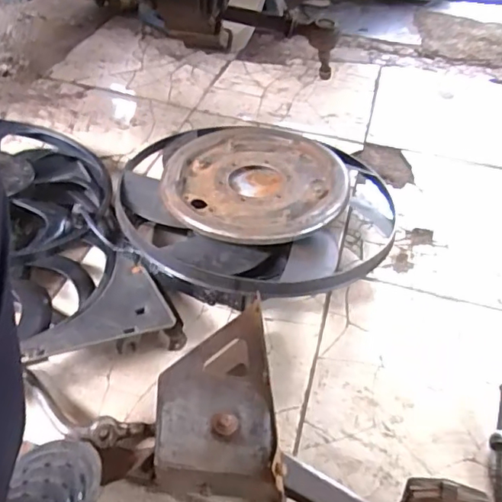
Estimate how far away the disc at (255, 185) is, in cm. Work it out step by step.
Endpoints: (160, 187), (350, 187)
Real size ≈ 31.6 cm
Size in pixels = 350 - 160 = 190 px
Focal length ≈ 550 px
Depth = focal length * real size / size in pixels = 550 * 31.6 / 190 = 91.5 cm
